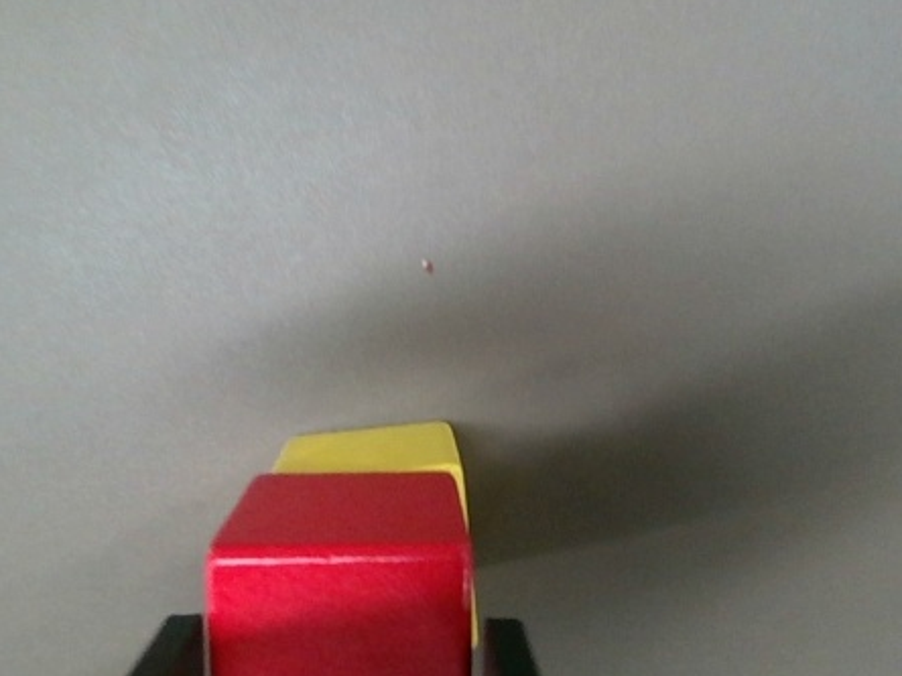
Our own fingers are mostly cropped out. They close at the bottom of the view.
Input: Using the camera on the wrist, should the hand be nudged up or down to point right at the red block?
Output: Up.
